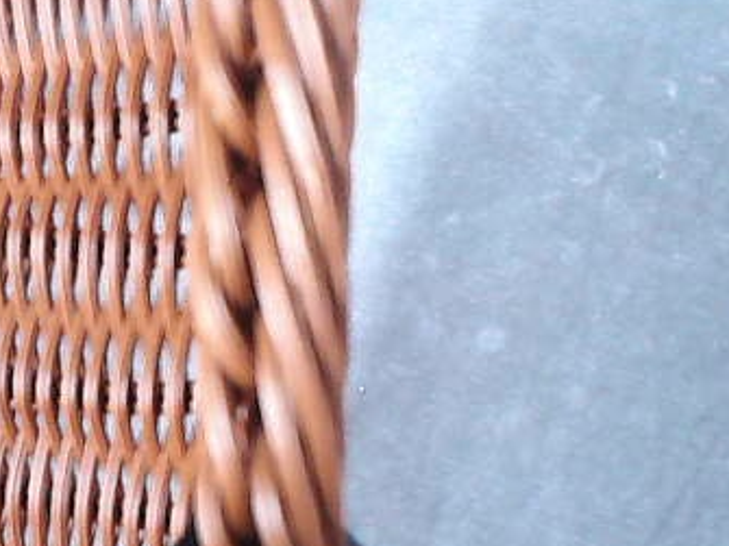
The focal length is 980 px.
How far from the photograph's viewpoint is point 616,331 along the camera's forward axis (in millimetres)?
378

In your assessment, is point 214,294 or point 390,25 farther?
point 390,25

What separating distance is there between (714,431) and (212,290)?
29.9cm

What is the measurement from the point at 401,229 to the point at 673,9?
14.6 centimetres

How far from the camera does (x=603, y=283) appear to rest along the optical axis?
38.9 cm

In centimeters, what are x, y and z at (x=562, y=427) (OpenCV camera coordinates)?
(7.3, 5.7, 36.8)

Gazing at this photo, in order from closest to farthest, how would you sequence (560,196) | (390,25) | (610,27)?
1. (560,196)
2. (610,27)
3. (390,25)

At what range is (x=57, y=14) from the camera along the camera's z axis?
0.609ft

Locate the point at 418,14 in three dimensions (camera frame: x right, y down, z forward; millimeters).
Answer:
(25, -121, 474)

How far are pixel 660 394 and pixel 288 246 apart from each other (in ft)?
0.98

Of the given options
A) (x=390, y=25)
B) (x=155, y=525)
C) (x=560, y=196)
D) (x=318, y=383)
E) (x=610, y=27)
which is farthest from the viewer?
(x=390, y=25)

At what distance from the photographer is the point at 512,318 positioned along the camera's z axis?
39.2 centimetres

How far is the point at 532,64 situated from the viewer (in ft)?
1.46

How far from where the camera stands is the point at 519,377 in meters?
0.38

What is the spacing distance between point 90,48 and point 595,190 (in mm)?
268

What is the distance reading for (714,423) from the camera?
35.4 centimetres

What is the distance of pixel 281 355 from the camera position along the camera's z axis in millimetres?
88

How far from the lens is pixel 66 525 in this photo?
0.17 meters

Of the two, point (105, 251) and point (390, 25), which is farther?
point (390, 25)

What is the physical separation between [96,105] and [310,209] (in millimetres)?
103

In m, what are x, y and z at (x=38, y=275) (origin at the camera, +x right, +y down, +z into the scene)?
(-0.061, 0.000, 0.180)
